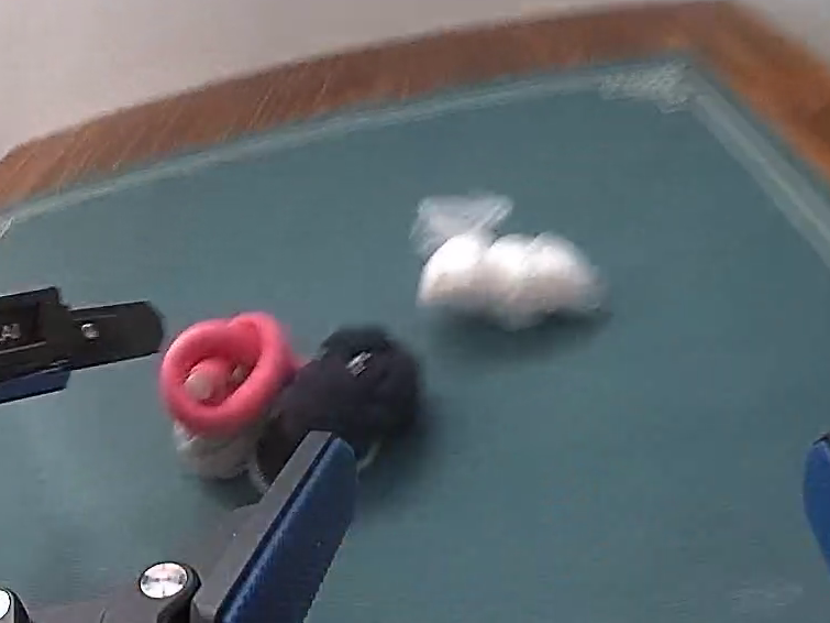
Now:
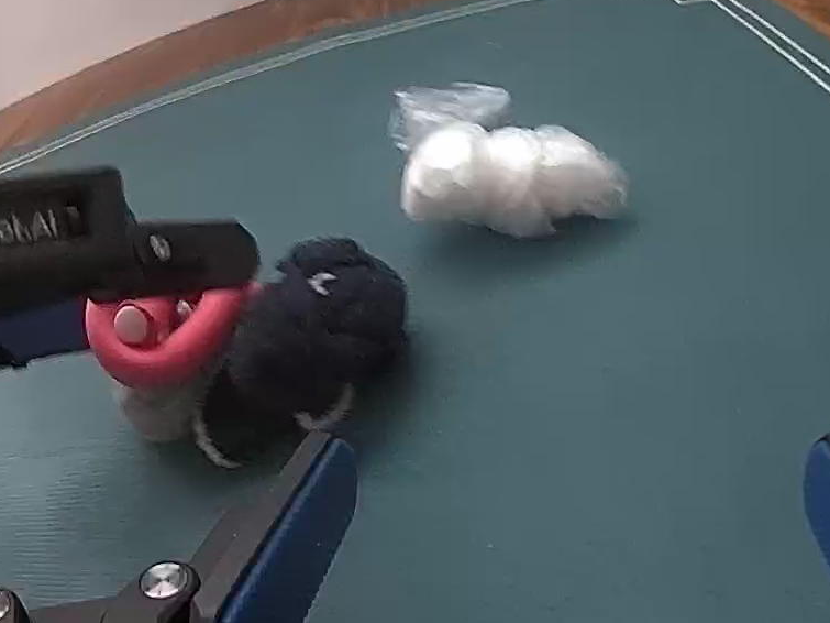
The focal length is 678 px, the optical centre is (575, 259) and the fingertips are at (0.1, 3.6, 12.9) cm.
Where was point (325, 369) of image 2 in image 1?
[361, 431]
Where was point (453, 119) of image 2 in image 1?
[464, 226]
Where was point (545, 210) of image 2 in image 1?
[536, 307]
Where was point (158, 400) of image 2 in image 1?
[218, 445]
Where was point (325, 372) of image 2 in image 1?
[361, 433]
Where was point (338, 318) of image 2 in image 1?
[371, 390]
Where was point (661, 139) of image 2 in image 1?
[639, 244]
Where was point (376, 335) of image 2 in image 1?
[400, 404]
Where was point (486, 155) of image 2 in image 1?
[488, 260]
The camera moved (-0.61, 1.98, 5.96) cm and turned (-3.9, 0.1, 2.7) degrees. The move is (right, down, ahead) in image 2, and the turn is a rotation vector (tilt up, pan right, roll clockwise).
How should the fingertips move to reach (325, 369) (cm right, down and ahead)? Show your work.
Match in image 1: (361, 431)
Lens distortion: small
With the camera's turn undone = (361, 431) rotated by (3.9, -0.1, -2.7) degrees = (370, 392)
Parallax in x = 370 - 325 = 45 px
Pixels from centre = 370 - 575 = -205 px
Depth = (focal length × move right - pixels from centre × move ahead) / parallax = (678 × (-0.61) - (-205) × 5.96) / 45 = (-413.58 - (-1221.8)) / 45 = 808.22 / 45 = 18.0 cm
Right of the camera ≈ -7.0 cm
Down from the camera ≈ 3.1 cm
From the fingertips = (right, down, depth) - fingertips = (-7.0, 3.1, 18.0) - (0.1, 3.6, 12.9) = (-7.1, -0.5, 5.1) cm
If I closed now, would that point be between the fingertips? no
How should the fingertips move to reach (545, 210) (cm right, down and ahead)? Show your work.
Match in image 1: (536, 307)
Lens distortion: small
With the camera's turn undone = (536, 307) rotated by (3.9, -0.1, -2.7) degrees = (536, 263)
Parallax in y = 263 - 210 = 53 px
Pixels from centre = 263 - 259 = 4 px
Depth = (focal length × move down - pixels from centre × move ahead) / parallax = (678 × 1.98 - 4 × 5.96) / 53 = (1342.44 - 23.84) / 53 = 1318.6 / 53 = 24.9 cm
Right of the camera = (x - centre x) × depth / focal length = (545 - 575) × 24.9 / 678 = -1.1 cm
Down from the camera = (y - centre y) × depth / focal length = (210 - 259) × 24.9 / 678 = -1.8 cm
From the fingertips = (right, down, depth) - fingertips = (-1.1, -1.8, 24.9) - (0.1, 3.6, 12.9) = (-1.2, -5.4, 12.0) cm
If I closed now, would that point be between the fingertips? no
